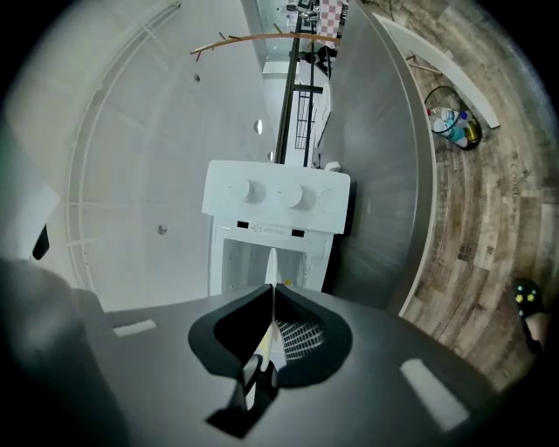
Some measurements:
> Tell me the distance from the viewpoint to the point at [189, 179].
284.9 centimetres
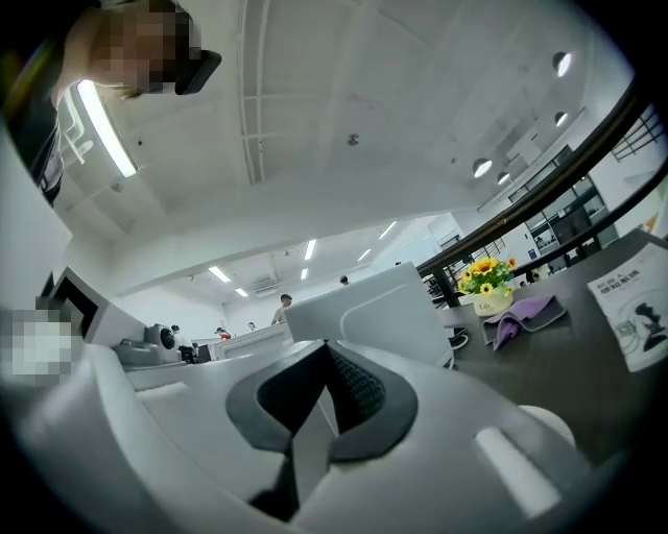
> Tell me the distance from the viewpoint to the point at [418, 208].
313.1 centimetres
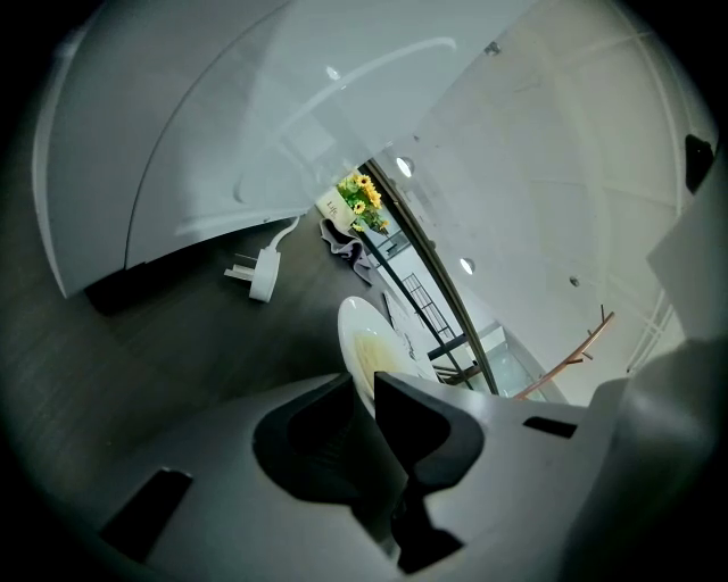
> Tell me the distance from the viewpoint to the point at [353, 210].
46.3 centimetres
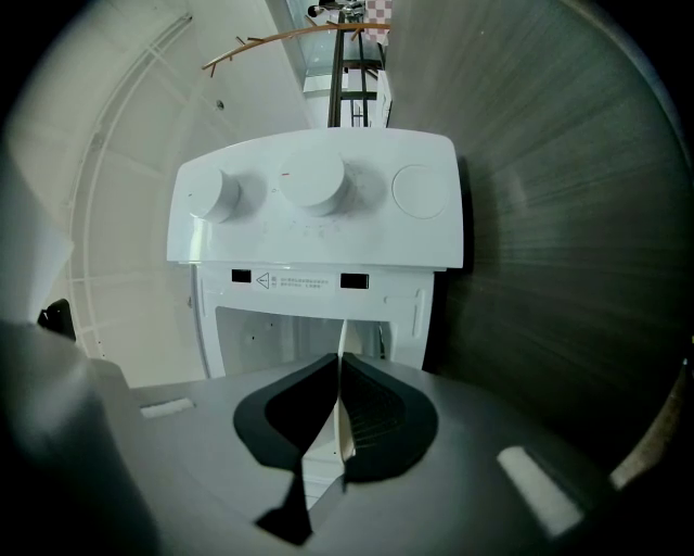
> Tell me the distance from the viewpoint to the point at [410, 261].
9.2 centimetres
